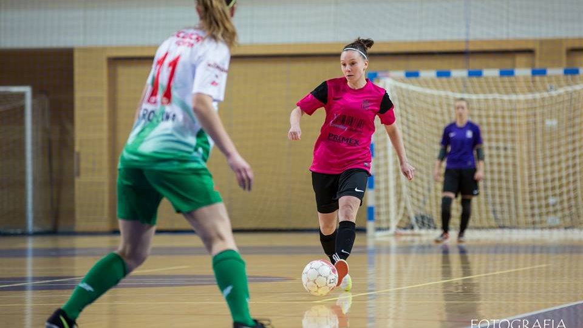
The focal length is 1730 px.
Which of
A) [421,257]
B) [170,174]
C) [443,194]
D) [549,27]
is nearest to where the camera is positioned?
[170,174]

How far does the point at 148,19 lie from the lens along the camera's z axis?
36.4 metres

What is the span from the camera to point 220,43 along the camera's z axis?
312 inches

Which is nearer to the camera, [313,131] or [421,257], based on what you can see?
[421,257]

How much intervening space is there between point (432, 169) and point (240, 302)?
26625 millimetres

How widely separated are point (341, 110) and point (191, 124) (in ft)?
19.2

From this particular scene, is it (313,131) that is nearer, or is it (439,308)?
(439,308)

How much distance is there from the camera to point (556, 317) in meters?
9.43

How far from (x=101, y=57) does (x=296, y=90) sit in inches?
166

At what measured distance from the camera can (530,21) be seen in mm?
34219

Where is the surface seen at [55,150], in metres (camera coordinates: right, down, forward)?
(-5.30, -0.31, 38.78)

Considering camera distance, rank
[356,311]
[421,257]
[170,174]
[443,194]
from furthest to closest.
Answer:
[443,194] → [421,257] → [356,311] → [170,174]

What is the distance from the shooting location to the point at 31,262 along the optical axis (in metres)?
21.0

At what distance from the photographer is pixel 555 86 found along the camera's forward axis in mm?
34156

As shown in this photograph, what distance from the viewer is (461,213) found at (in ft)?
91.1

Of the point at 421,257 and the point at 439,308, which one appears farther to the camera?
the point at 421,257

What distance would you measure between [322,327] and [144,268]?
31.8ft

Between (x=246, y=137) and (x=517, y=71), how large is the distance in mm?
8586

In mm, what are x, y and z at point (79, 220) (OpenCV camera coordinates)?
(-4501, 1195, 36719)

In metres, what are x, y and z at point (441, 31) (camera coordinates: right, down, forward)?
(3.01, -2.65, 34.69)

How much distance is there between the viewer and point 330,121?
13.8 metres

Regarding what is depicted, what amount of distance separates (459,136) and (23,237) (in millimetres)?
10639

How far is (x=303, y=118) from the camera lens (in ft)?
118
